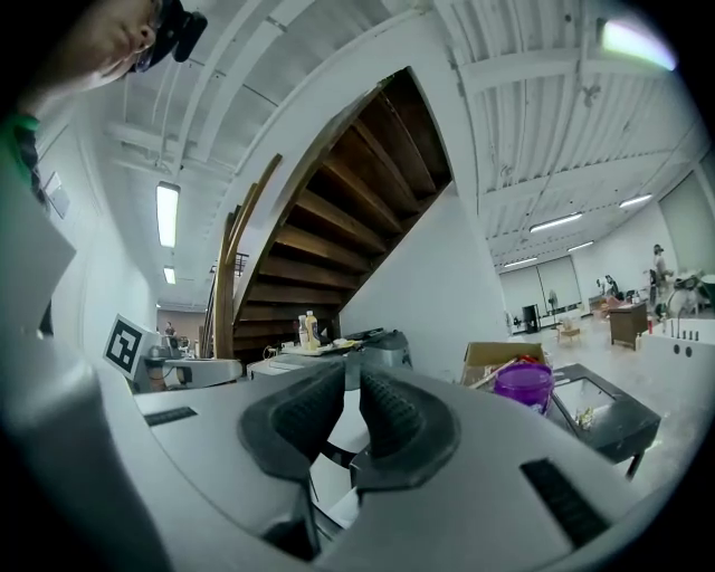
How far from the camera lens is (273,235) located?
3.199 ft

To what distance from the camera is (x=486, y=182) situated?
1641 mm

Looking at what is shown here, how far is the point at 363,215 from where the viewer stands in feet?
4.552

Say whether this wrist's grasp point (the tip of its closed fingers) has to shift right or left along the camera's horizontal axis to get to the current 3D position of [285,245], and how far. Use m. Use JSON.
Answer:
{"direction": "left", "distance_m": 0.483}

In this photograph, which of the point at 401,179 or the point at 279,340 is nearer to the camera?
the point at 401,179

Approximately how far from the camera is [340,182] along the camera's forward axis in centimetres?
100.8

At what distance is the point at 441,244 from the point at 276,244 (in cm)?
151.7

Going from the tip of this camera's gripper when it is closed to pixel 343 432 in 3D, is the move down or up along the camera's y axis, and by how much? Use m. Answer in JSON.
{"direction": "down", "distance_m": 0.552}

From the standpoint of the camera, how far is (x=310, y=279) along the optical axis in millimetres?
1483

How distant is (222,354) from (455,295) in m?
2.162

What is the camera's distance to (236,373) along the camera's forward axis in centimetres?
18.1

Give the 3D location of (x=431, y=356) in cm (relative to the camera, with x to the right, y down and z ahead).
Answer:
(73.8, 72.9, 149.2)

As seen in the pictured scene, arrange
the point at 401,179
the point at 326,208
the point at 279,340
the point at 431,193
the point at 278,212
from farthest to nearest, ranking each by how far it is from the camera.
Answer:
the point at 279,340
the point at 431,193
the point at 401,179
the point at 326,208
the point at 278,212

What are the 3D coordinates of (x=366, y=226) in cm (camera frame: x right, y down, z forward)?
(10.3, -53.4, 155.9)

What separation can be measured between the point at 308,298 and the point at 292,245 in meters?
0.740

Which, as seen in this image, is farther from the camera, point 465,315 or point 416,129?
point 465,315

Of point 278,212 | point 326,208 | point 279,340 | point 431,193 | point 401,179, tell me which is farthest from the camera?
point 279,340

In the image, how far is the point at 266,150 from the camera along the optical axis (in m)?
0.909

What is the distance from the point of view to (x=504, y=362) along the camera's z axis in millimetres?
897

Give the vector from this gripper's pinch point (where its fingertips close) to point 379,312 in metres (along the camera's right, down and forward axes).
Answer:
(0.264, 0.281, 1.750)

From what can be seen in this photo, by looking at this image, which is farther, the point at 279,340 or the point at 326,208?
the point at 279,340

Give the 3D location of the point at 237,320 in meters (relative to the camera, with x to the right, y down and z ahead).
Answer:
(-1.044, 0.333, 1.292)

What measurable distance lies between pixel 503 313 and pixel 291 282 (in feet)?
7.718

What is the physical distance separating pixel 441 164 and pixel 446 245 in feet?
2.698

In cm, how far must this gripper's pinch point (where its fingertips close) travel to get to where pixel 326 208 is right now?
118.9

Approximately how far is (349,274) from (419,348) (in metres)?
1.103

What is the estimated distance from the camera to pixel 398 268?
179.7cm
